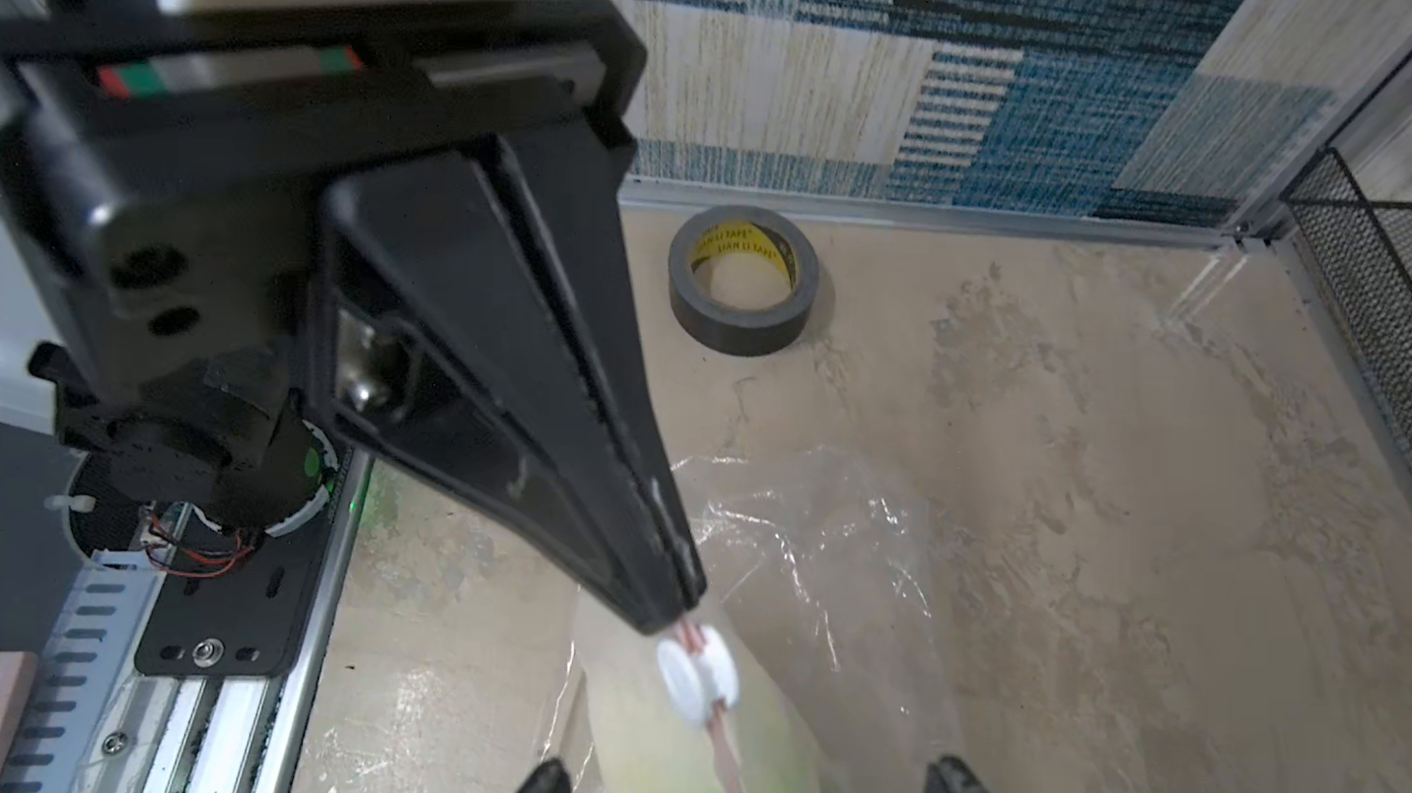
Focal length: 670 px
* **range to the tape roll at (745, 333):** 0.450 meters
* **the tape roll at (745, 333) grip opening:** 0.104 meters
